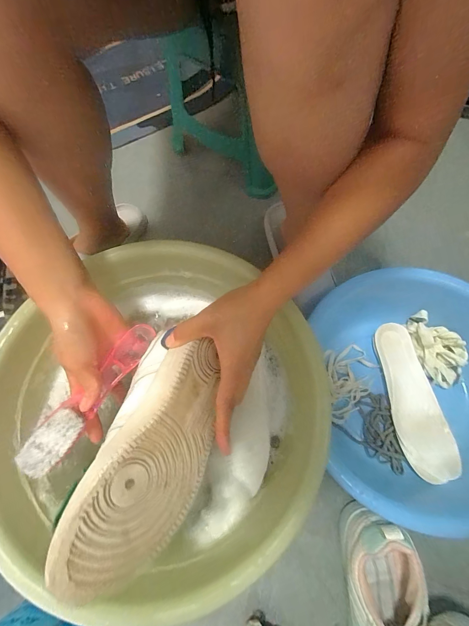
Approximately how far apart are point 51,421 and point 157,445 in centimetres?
12.7

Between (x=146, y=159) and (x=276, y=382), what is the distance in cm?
60.0

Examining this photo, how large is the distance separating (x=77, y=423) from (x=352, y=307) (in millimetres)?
435

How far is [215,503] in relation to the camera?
1.175 feet

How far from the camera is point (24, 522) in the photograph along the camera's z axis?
314mm

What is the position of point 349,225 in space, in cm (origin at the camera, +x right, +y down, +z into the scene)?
(11.3, -8.6, 29.0)

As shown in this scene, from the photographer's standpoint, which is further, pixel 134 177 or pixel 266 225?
pixel 134 177

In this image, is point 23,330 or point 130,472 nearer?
point 130,472

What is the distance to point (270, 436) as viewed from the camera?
38.8 centimetres

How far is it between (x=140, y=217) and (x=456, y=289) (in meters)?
0.569

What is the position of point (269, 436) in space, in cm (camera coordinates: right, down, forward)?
(4.7, 16.4, 38.8)

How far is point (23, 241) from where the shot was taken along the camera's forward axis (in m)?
0.271

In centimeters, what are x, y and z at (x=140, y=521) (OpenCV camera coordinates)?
(-7.5, 16.6, 23.2)

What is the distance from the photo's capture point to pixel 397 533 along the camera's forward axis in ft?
1.086

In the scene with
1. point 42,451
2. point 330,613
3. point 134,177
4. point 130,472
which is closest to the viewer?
point 130,472

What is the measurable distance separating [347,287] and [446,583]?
0.435m

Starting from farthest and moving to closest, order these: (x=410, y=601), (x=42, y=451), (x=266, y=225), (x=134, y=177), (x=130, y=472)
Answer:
(x=134, y=177)
(x=266, y=225)
(x=410, y=601)
(x=42, y=451)
(x=130, y=472)

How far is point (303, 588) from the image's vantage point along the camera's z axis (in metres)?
0.404

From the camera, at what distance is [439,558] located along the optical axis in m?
0.411

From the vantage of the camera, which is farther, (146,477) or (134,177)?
(134,177)

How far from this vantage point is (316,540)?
0.421 metres

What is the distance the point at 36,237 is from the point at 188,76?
455mm

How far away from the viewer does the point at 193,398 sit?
0.925ft
